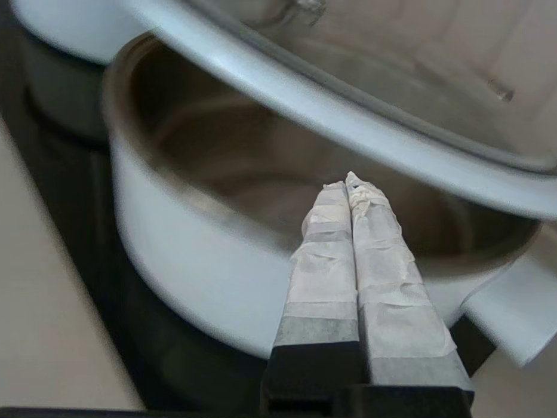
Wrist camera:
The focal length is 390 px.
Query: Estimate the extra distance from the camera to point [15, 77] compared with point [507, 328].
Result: Point [15, 77] is more remote from the camera than point [507, 328] by 8.6 inches.
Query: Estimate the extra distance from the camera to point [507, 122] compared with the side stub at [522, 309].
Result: Point [507, 122] is more remote from the camera than the side stub at [522, 309] by 4.0 inches.
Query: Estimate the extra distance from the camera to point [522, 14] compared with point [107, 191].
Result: Point [522, 14] is more remote from the camera than point [107, 191] by 2.4 inches.
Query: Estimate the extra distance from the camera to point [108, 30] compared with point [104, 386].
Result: Point [108, 30] is more remote from the camera than point [104, 386] by 8.5 inches.
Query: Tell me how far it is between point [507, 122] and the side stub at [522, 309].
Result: The direct distance between point [507, 122] and the side stub at [522, 309] works out to 6.9 inches.
